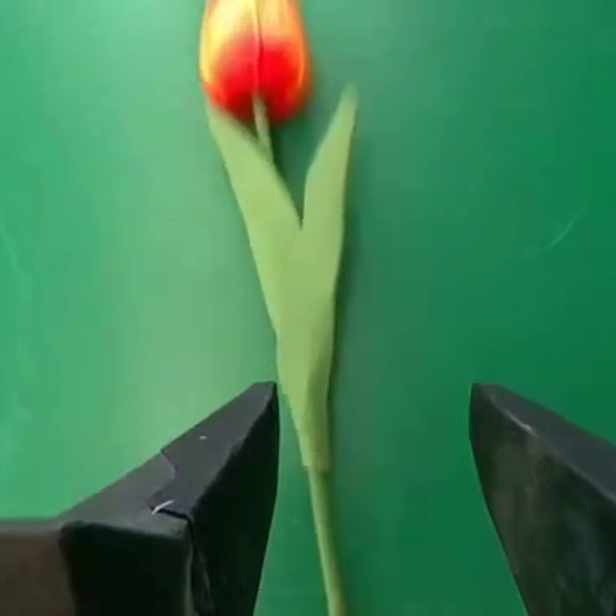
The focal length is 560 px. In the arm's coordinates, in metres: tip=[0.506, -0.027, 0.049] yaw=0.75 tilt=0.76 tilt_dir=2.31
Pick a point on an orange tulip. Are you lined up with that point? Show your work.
Orange tulip: at (255, 50)
Where the gripper would land, going straight down: (361, 448)
Gap right in the image ≈ -0.029 m
Gap up in the image ≈ 0.105 m
Image right, in the arm's axes = (cos(yaw), sin(yaw)) = (cos(0.75), sin(0.75)) = (0.732, 0.682)
Image up, in the arm's axes = (-sin(yaw), cos(yaw)) = (-0.682, 0.732)
Move = gap right × image right + gap up × image up = -0.029 × (0.732, 0.682) + 0.105 × (-0.682, 0.732) = (-0.093, 0.057) m
New position = tip + move = (0.506, -0.027) + (-0.093, 0.057) = (0.413, 0.030) m
Distance to move = √((-0.093)² + 0.057²) = 0.109 m
Lined up (within 0.02 m)? 0.109 ≥ 0.02, so no
